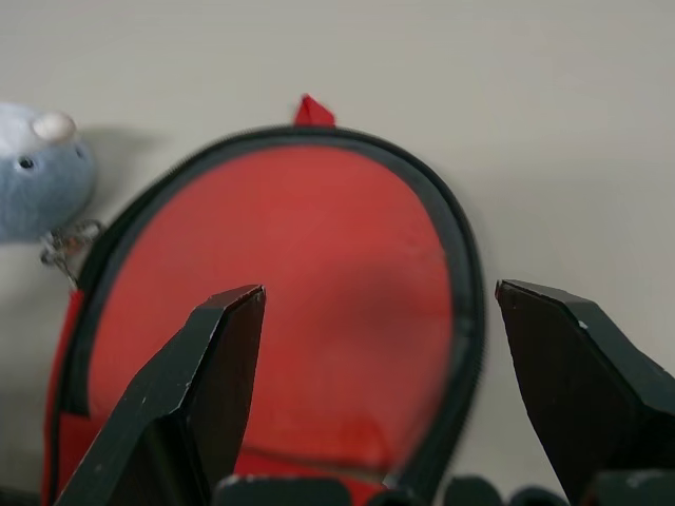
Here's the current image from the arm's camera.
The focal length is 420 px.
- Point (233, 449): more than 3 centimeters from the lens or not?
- yes
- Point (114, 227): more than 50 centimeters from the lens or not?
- no
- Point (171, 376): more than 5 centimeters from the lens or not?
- yes
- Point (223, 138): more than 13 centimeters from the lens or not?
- yes
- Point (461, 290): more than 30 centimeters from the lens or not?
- no
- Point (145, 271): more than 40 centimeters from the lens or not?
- no
